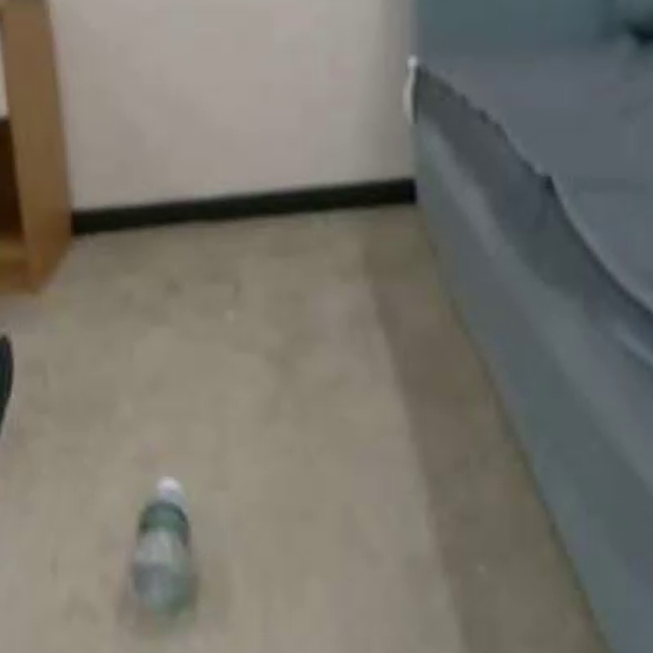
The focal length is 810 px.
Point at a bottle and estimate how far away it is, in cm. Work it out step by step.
Location: (162, 551)
Opposite edges: (163, 480), (163, 615)
Size in pixels = 615 - 480 = 135 px
True size ~ 14.3 cm
Distance from the camera = focal length * true size / size in pixels = 810 * 14.3 / 135 = 85.8 cm
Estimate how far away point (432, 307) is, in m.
1.398
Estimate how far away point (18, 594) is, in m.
0.853
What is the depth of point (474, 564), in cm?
82.8
